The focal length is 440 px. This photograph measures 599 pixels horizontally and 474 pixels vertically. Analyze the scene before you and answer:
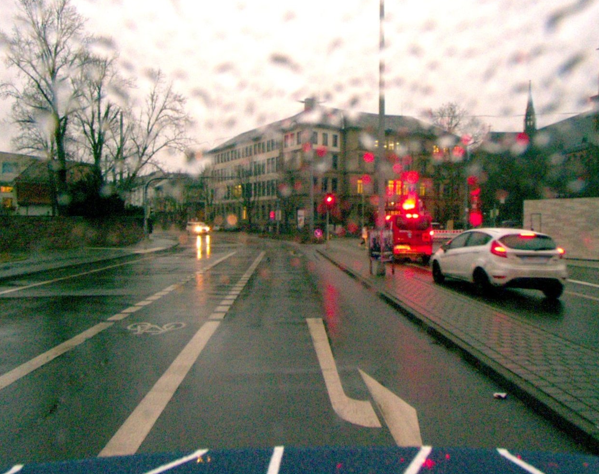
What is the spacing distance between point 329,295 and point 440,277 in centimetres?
333

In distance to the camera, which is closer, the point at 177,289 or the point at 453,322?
the point at 453,322

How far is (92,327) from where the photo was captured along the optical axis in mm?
7464

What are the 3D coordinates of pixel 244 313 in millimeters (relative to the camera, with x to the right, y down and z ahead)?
(-1093, 1485, 8492)

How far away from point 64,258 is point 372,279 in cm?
1706

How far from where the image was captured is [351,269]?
15224 millimetres

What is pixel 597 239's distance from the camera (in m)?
19.4

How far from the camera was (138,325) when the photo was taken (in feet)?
24.8

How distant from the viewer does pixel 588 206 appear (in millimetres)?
19629

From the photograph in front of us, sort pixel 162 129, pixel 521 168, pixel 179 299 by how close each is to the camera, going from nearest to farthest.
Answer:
pixel 179 299, pixel 162 129, pixel 521 168

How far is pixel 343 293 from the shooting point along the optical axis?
1063cm

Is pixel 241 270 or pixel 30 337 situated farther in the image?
pixel 241 270

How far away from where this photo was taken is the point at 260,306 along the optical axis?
9127mm

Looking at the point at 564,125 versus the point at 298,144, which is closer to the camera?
the point at 564,125

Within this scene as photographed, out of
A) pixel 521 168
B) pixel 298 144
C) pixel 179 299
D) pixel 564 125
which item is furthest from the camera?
pixel 298 144

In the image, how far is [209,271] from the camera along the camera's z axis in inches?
650

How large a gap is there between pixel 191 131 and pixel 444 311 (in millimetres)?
31409

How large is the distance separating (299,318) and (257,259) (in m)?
13.5

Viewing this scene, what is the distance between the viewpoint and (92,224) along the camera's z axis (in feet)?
106

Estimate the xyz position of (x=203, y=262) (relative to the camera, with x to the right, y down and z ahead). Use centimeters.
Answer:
(-451, 118, 2015)

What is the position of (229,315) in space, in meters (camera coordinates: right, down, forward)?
(-1.36, 1.50, 8.34)

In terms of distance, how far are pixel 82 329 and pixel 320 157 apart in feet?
243

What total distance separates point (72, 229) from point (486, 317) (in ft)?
98.6
